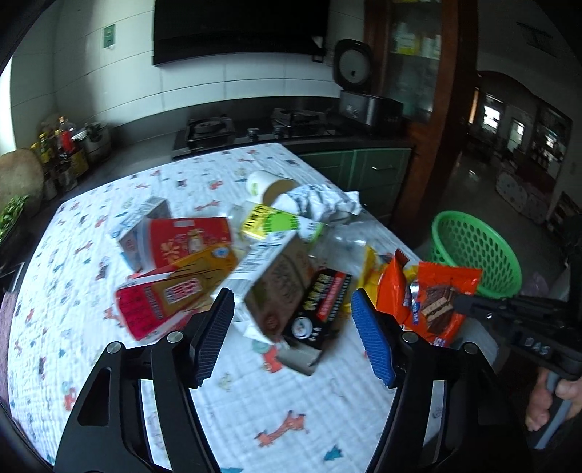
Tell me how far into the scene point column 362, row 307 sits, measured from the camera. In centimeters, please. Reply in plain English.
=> The distance between the lens and point column 362, row 307 is 10.1 centimeters.
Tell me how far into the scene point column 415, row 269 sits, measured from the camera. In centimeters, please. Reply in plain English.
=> The distance between the lens and point column 415, row 269 is 25.7 centimeters.
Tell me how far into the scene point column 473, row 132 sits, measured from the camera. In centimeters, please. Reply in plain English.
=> The distance between the lens and point column 473, row 132 is 375.2 centimeters.
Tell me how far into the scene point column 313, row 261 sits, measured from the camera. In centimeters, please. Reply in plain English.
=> The distance between the lens and point column 313, row 261 is 26.6 centimeters.
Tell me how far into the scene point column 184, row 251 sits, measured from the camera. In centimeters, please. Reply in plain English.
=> The distance between the lens and point column 184, row 251 is 24.0 centimeters.
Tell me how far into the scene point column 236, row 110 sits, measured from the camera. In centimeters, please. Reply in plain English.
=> The distance between the lens and point column 236, row 110 is 102.7 centimeters.
